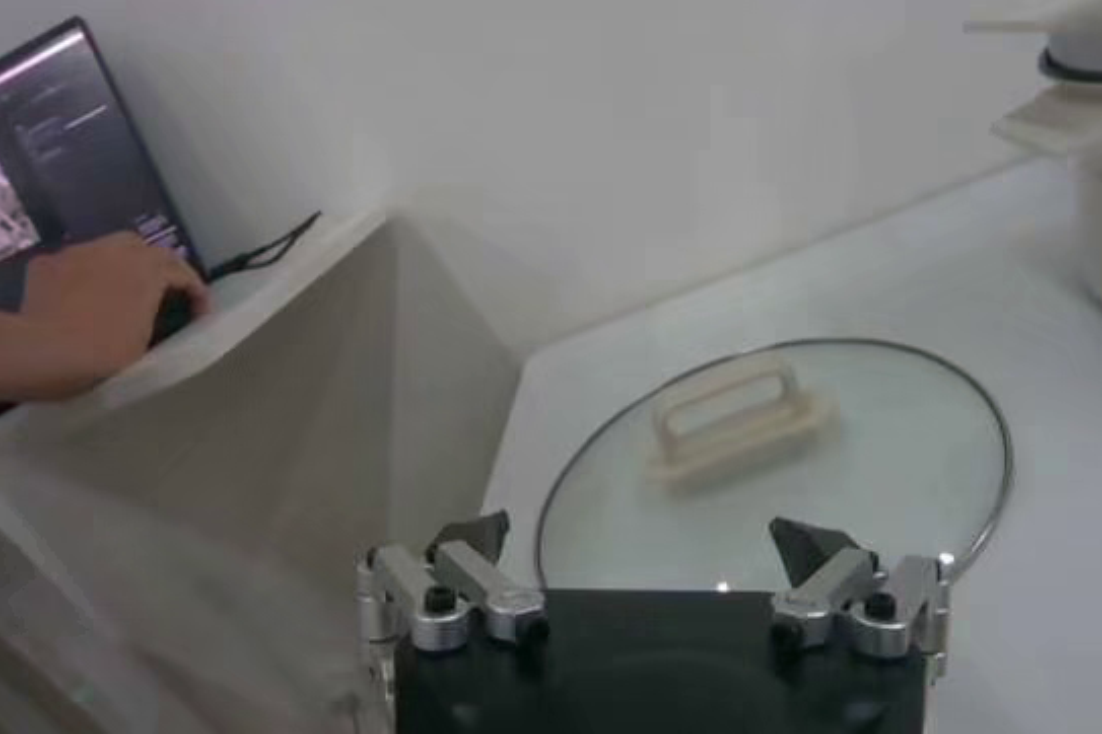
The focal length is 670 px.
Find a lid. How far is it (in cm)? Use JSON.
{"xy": [841, 434], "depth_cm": 39.9}
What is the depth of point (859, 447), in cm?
38.5
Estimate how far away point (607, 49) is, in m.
0.59
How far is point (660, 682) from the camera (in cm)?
13.3
